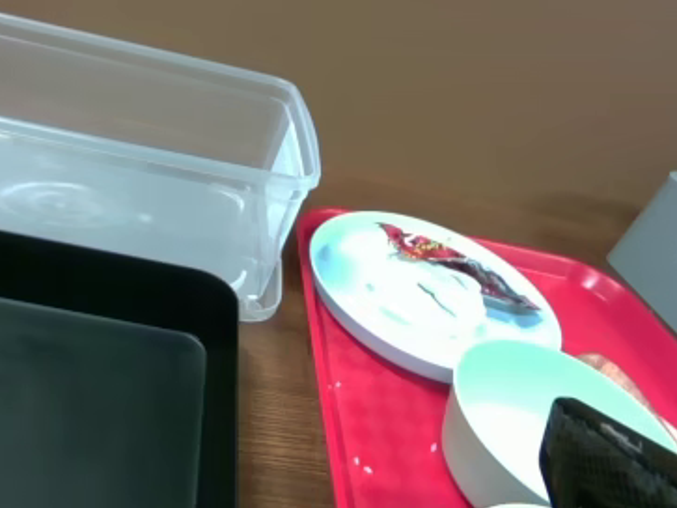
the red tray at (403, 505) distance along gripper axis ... 13.0 centimeters.
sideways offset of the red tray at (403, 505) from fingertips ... Right 7.4 centimeters.
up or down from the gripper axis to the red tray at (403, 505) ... Down.
